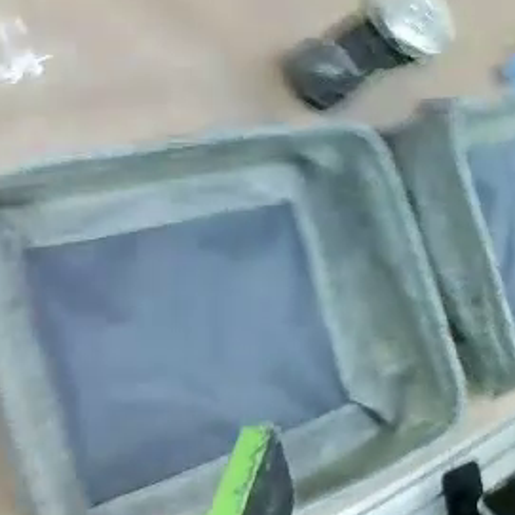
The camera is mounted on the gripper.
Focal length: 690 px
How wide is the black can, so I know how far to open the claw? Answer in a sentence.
I'd put it at 4.6 centimeters.
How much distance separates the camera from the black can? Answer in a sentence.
Its depth is about 45.8 centimeters.
